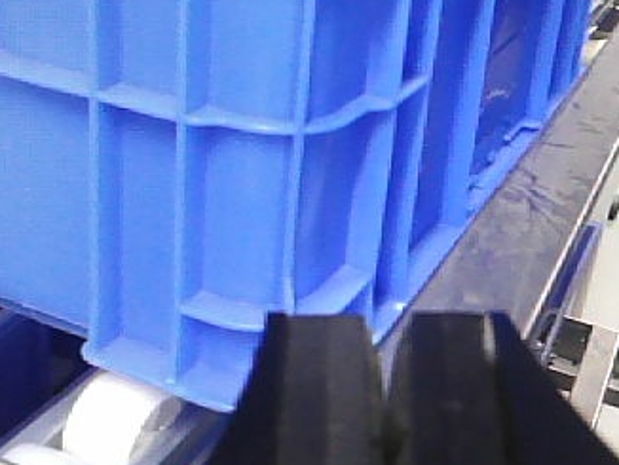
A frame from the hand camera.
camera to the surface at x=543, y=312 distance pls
about 12.1 inches
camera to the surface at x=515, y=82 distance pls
about 17.1 inches
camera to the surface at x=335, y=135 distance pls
about 9.6 inches
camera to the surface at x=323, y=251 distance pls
about 10.5 inches
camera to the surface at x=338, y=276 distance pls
about 10.9 inches
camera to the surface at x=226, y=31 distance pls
about 8.7 inches
